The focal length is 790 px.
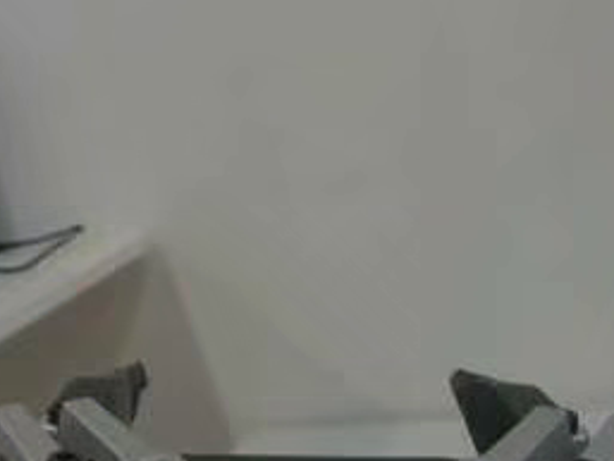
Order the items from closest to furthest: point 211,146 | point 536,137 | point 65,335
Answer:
point 536,137
point 211,146
point 65,335

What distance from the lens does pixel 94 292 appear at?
805 millimetres

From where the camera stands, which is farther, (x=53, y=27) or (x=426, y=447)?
(x=53, y=27)

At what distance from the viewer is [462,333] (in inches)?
28.36

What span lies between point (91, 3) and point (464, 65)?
35.9 cm

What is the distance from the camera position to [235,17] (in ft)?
2.338

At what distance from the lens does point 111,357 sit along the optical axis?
815 millimetres

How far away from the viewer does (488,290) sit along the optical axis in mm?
707

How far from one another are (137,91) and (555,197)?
0.396 metres

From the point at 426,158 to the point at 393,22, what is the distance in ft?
0.402

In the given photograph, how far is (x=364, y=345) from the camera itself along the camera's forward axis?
745 millimetres

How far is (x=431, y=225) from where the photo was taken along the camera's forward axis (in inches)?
27.87

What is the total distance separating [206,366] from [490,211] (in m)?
0.317

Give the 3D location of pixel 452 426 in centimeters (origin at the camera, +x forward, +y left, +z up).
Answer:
(71.5, -12.8, -17.3)

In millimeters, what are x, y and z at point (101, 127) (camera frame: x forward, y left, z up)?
(766, 204, 102)

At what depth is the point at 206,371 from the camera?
0.791m

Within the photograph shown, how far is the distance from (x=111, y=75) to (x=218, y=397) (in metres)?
0.337

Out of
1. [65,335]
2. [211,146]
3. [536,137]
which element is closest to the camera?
[536,137]

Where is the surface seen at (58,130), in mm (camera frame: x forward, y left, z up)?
(779, 251, 101)

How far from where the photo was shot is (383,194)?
2.338ft

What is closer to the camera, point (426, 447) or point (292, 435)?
point (426, 447)

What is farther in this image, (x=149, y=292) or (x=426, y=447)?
(x=149, y=292)

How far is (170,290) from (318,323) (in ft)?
0.501
